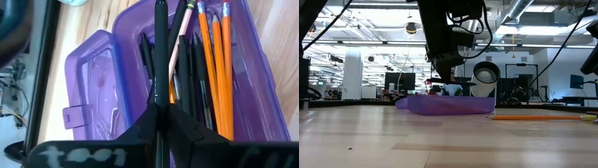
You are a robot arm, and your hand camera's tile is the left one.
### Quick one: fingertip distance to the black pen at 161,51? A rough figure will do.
It's 4 centimeters.

